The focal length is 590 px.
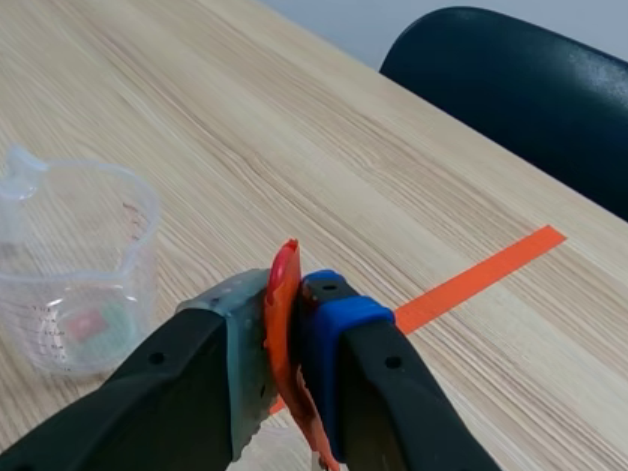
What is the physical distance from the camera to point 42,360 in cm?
30.1

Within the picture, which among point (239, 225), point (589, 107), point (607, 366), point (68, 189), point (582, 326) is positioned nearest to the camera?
point (68, 189)

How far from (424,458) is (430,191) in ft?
1.395

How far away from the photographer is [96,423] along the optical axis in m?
0.071

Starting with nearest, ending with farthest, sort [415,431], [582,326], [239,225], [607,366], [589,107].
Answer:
[415,431] → [607,366] → [582,326] → [239,225] → [589,107]

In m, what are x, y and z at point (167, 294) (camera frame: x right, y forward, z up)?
(-0.091, 0.371, -0.037)

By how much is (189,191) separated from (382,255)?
0.156 metres

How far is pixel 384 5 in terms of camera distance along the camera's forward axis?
0.873m

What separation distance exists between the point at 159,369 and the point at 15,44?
0.642m

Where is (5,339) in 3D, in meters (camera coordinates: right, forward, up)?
(-0.174, 0.335, -0.059)

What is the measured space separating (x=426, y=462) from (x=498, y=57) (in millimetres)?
578

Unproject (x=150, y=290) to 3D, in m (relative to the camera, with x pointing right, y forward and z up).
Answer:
(-0.085, 0.310, -0.029)

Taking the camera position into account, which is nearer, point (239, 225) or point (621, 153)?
point (239, 225)

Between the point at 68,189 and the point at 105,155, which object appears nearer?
the point at 68,189

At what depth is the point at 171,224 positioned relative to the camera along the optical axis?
1.386ft

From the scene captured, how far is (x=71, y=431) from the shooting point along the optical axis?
0.070m

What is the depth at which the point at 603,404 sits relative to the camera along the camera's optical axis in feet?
1.069

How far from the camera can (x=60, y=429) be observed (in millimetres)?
71

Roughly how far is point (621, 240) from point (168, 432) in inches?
17.67

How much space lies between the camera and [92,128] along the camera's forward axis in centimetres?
51.2

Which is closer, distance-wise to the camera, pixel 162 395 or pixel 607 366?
pixel 162 395

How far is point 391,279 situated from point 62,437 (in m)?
0.337

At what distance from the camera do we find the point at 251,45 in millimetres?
664
